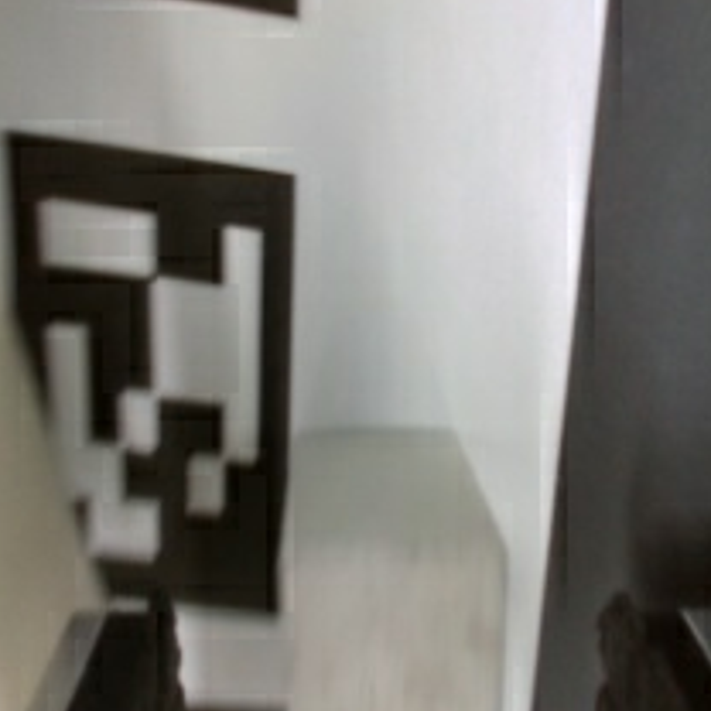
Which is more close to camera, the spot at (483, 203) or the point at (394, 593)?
Closer: the point at (394, 593)
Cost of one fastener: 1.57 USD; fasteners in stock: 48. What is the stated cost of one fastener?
The stated cost of one fastener is 1.57 USD.
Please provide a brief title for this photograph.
Gripper view near a black-and-white marker
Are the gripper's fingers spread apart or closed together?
The gripper's fingers are spread apart.
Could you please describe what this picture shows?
The picture is a blurry close-up showing a black-and-white square-patterned marker on the left, a pale block-like object in the lower centre, a white surface behind it, a dark area on the right, and dark gripper fingers at the lower edges.
